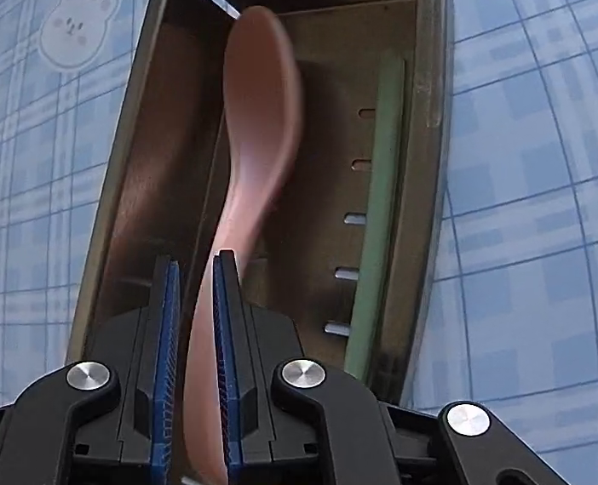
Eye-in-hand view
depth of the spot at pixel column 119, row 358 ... 0.088 m
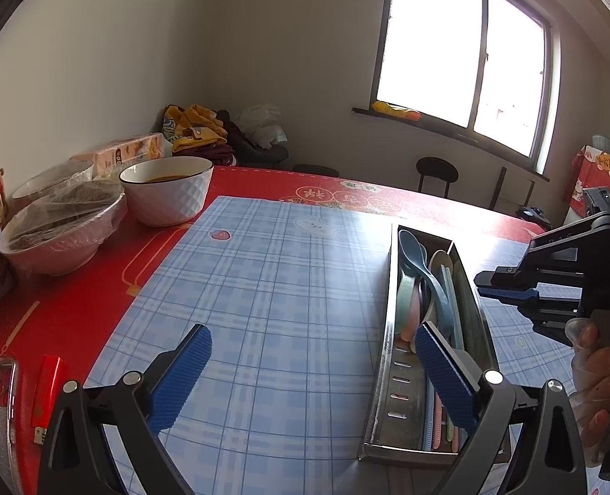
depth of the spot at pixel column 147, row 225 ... 0.316 m
